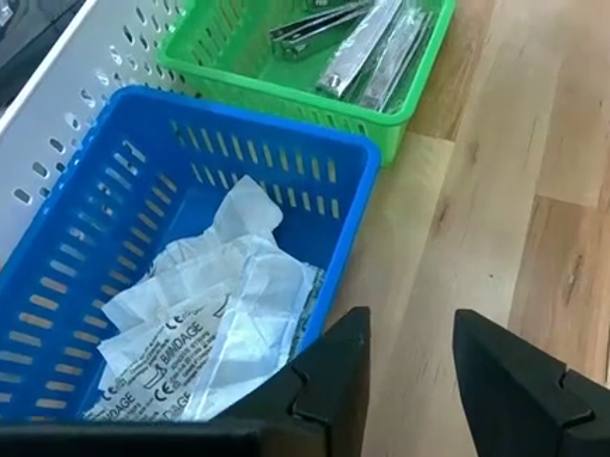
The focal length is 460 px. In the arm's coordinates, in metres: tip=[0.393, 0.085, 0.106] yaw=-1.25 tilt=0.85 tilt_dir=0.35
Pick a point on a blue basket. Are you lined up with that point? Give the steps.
Blue basket: pixel (130, 197)
Where the gripper would land if lowered straight down: (406, 408)
Error right in the picture ~ -0.118 m
Error up in the picture ~ 0.080 m
Picture right, in the arm's axes = (cos(yaw), sin(yaw)) = (cos(-1.25), sin(-1.25)) = (0.315, -0.949)
Picture up, in the arm's axes = (-sin(yaw), cos(yaw)) = (0.949, 0.315)
Move = error right * picture right + error up * picture up = -0.118 * (0.315, -0.949) + 0.080 * (0.949, 0.315) = (0.039, 0.137) m
New position = tip + move = (0.393, 0.085) + (0.039, 0.137) = (0.432, 0.222) m
Distance to move = sqrt(0.039**2 + 0.137**2) = 0.142 m
Lined up (within 0.02 m)? 0.142 >= 0.02, so no
